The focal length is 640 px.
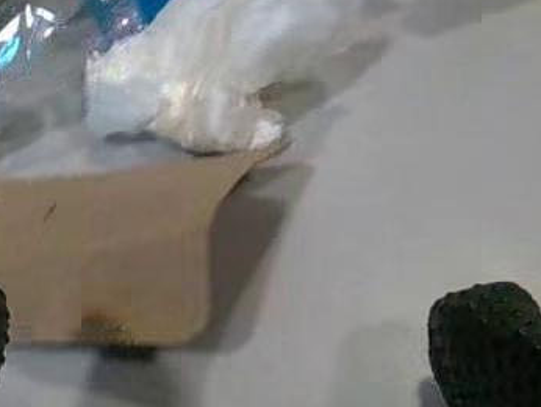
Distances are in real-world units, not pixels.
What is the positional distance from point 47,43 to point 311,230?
11.0 centimetres

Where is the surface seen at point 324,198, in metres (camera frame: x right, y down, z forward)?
(0.012, -0.001, 0.151)

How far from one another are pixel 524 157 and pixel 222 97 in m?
0.071

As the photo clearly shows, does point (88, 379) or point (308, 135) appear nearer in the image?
point (88, 379)

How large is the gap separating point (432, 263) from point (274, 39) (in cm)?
7.2

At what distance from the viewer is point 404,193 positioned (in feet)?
0.484

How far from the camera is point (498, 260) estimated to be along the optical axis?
0.128m

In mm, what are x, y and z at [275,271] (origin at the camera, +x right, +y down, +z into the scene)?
(1, 14, 135)

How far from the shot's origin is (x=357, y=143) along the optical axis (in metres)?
0.165

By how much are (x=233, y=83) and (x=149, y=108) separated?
0.074 ft

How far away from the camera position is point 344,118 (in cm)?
17.5

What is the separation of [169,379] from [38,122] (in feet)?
0.373

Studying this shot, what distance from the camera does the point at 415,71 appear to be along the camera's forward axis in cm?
18.6

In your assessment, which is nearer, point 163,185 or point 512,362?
point 512,362

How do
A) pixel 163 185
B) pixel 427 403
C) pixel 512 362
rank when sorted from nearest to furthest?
pixel 512 362
pixel 427 403
pixel 163 185

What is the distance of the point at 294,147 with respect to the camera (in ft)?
0.554

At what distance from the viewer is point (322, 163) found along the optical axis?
161 mm

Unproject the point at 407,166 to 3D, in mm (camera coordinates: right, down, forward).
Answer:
(31, -8, 154)

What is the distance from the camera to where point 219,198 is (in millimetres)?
141

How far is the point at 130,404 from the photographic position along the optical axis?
0.114 meters

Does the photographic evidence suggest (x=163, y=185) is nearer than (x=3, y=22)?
Yes

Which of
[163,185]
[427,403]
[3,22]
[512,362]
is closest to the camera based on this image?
[512,362]

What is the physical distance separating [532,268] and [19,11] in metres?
0.166
